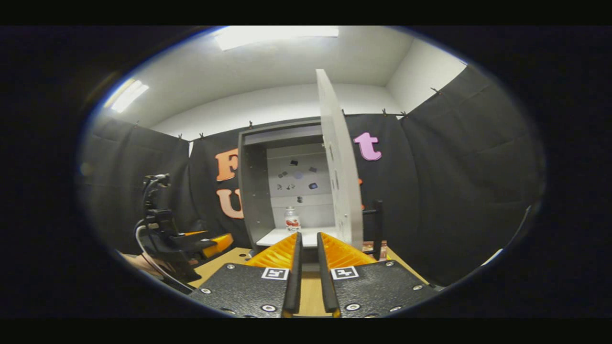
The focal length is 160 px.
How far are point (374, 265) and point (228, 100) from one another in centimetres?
230.4

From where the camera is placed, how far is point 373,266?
6.4 cm

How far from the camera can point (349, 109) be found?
178.1 cm

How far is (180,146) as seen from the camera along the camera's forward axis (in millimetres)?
1155

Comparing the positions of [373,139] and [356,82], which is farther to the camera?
[356,82]

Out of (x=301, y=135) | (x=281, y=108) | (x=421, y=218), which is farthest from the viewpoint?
(x=281, y=108)

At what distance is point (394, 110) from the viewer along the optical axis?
6.044 ft

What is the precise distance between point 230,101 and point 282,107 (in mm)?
756

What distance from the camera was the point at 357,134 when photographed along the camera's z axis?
4.004 ft

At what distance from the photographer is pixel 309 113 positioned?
67.31 inches

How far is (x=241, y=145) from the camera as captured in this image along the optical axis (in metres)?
0.658

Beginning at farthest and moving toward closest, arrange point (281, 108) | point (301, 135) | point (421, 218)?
1. point (281, 108)
2. point (421, 218)
3. point (301, 135)

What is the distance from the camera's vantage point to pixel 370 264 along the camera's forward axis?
0.217ft

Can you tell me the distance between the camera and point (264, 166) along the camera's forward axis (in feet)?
3.104

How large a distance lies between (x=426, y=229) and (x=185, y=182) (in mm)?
2177

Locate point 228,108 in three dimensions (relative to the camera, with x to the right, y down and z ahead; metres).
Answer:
(-1.030, -1.001, 1.626)

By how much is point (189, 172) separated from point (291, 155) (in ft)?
3.434

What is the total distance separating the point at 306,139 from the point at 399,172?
2.756 ft

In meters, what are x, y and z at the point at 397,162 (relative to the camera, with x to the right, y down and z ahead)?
(0.755, -0.124, 1.108)

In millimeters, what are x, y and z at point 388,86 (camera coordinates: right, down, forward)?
(1351, -1672, 1832)

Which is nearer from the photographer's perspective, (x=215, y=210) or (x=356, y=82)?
(x=215, y=210)

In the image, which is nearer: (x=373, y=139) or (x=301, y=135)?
(x=301, y=135)

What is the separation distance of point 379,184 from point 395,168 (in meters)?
0.215
